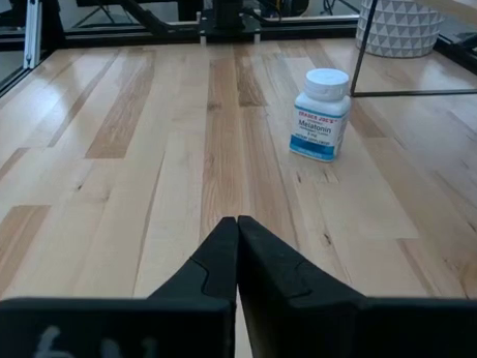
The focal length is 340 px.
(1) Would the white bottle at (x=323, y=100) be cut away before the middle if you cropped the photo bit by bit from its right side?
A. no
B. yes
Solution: B
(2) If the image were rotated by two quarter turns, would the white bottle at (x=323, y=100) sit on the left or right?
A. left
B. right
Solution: A
